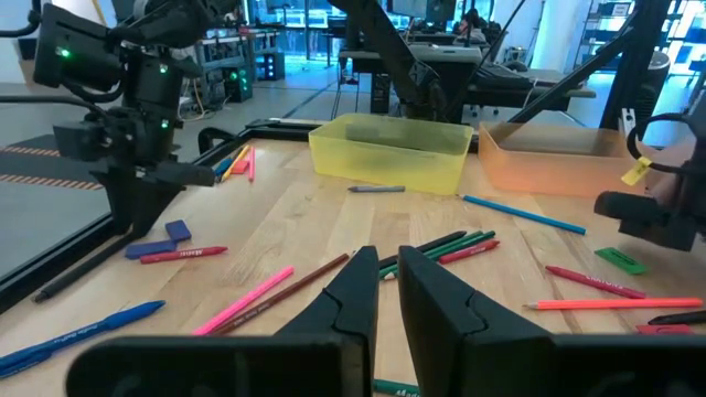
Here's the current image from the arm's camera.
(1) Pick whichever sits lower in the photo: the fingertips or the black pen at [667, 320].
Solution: the black pen at [667, 320]
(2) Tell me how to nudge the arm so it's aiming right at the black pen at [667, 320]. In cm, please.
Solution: right by 26.6, down by 15.0
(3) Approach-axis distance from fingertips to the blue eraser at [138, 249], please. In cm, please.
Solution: 25.1
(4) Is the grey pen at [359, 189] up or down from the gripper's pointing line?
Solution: down
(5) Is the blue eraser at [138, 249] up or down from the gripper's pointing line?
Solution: down
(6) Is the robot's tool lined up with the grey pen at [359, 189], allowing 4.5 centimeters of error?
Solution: no
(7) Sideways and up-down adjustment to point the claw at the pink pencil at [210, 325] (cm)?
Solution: left by 13.2, down by 14.2
